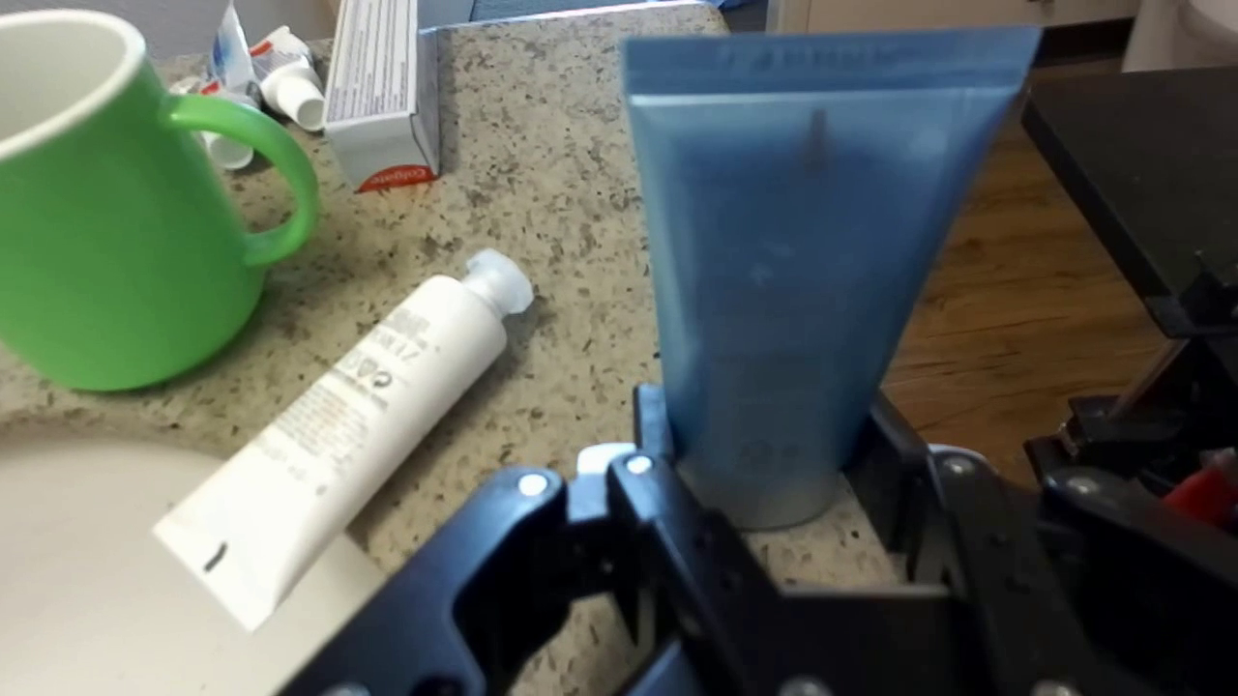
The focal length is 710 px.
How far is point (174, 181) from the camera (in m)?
0.19
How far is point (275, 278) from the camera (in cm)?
24.8
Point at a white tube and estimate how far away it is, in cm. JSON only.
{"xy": [251, 528], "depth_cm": 16.9}
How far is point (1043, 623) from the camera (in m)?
0.08
